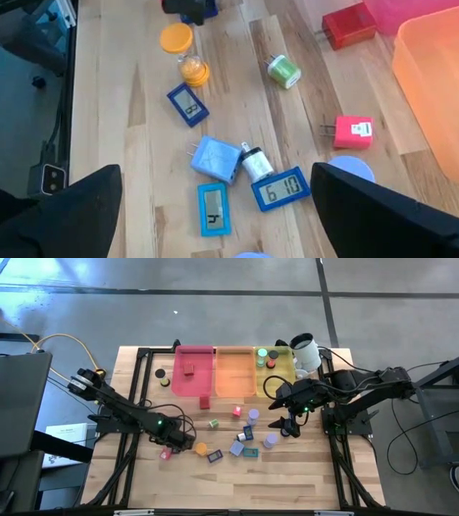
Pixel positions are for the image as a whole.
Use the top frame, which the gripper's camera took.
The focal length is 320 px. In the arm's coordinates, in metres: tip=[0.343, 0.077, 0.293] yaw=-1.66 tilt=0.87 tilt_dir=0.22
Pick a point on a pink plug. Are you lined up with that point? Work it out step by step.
Pink plug: at (352, 130)
Going straight down, the gripper lands at: (291, 244)
Gap right in the picture ≈ 0.085 m
Gap up in the picture ≈ 0.117 m
Picture right, in the arm's axes = (cos(yaw), sin(yaw)) = (cos(-1.66), sin(-1.66)) = (-0.089, -0.996)
Picture up, in the arm's axes = (-sin(yaw), cos(yaw)) = (0.996, -0.089)
Move = gap right * picture right + gap up * picture up = 0.085 * (-0.089, -0.996) + 0.117 * (0.996, -0.089) = (0.109, -0.095) m
Target = tip + move = (0.343, 0.077) + (0.109, -0.095) = (0.452, -0.018) m
Distance to move = sqrt(0.109^2 + (-0.095)^2) = 0.145 m
Lined up (within 0.02 m)? 0.145 >= 0.02, so no
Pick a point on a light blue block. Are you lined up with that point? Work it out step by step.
Light blue block: at (215, 156)
Going straight down, the gripper lands at: (291, 244)
Gap right in the picture ≈ -0.078 m
Gap up in the picture ≈ 0.105 m
Picture right, in the arm's axes = (cos(yaw), sin(yaw)) = (cos(-1.66), sin(-1.66)) = (-0.089, -0.996)
Picture up, in the arm's axes = (-sin(yaw), cos(yaw)) = (0.996, -0.089)
Move = gap right * picture right + gap up * picture up = -0.078 * (-0.089, -0.996) + 0.105 * (0.996, -0.089) = (0.112, 0.068) m
Target = tip + move = (0.343, 0.077) + (0.112, 0.068) = (0.455, 0.145) m
Distance to move = sqrt(0.112^2 + 0.068^2) = 0.131 m
Lined up (within 0.02 m)? 0.131 >= 0.02, so no
